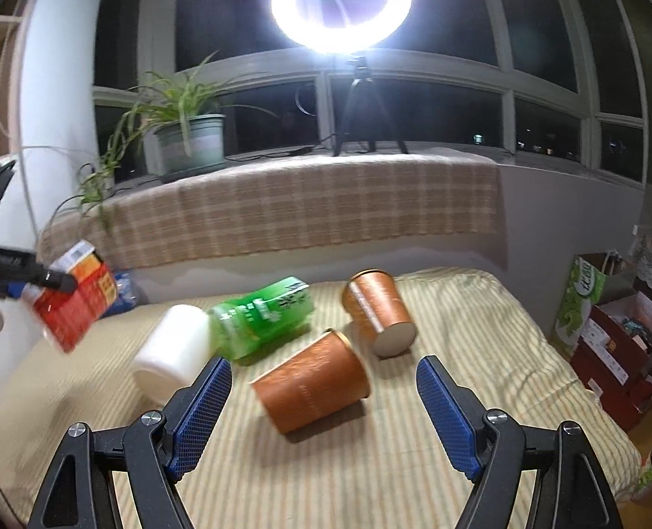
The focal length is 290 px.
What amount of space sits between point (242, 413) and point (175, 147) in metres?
0.472

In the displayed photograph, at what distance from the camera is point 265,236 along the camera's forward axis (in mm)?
437

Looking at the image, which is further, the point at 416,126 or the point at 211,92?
the point at 416,126

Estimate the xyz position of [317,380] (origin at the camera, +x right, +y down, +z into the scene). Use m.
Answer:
(-0.007, 0.088, 0.204)

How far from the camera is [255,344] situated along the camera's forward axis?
29.7 centimetres

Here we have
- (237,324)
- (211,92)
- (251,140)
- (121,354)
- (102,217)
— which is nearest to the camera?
(237,324)

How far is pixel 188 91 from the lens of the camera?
42.9 centimetres

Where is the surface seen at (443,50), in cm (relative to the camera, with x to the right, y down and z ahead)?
(52.6, -98.0, 94.6)

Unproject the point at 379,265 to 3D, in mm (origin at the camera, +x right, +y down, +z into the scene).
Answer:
(90, 2, 476)

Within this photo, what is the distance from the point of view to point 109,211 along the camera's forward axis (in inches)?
15.48

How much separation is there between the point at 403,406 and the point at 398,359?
6.4cm

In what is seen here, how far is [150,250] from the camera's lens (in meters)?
0.428

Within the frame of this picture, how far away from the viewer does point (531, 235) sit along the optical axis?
0.474m

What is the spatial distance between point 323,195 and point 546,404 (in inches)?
15.44

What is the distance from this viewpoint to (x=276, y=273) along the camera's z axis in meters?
0.468

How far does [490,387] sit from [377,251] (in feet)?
0.946

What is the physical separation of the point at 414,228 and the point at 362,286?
7.32 inches

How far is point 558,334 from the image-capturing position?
0.558 m

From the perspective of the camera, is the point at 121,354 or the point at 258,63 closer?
the point at 121,354

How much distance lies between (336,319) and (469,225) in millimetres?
285

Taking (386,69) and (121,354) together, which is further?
(386,69)

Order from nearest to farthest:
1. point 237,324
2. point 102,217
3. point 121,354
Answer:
point 237,324 < point 121,354 < point 102,217

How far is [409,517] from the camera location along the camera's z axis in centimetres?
13.3
